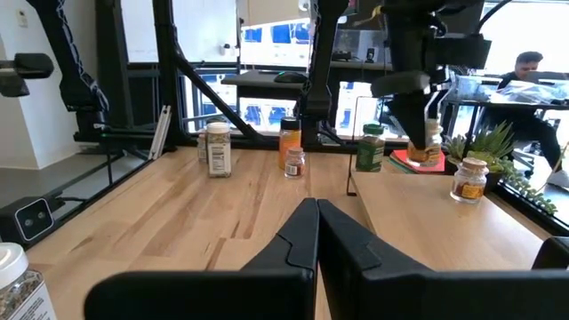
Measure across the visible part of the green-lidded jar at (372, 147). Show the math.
True size: about 5.1 cm
Opposite edges: (358, 146), (383, 149)
Apparent size = sqrt((383 - 358)^2 + (149 - 146)^2) = 25 px
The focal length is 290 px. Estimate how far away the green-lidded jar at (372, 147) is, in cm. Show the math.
Depth = focal length * true size / apparent size = 290 * 5.1 / 25 = 59.2 cm
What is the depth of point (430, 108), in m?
0.382
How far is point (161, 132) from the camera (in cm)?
71.2
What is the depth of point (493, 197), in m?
0.542
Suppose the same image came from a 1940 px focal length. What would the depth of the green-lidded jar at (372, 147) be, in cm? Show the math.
Depth = focal length * true size / apparent size = 1940 * 5.1 / 25 = 395.8 cm
